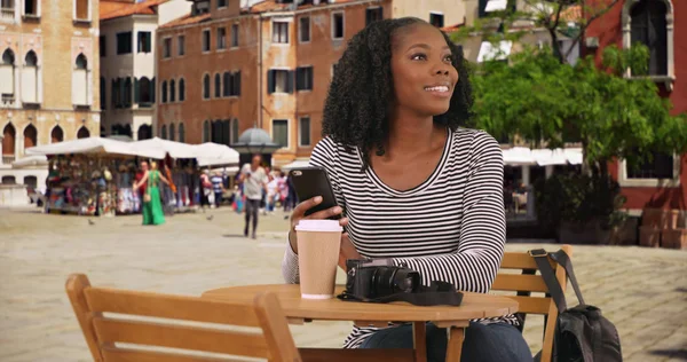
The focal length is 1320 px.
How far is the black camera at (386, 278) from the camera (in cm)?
299.2
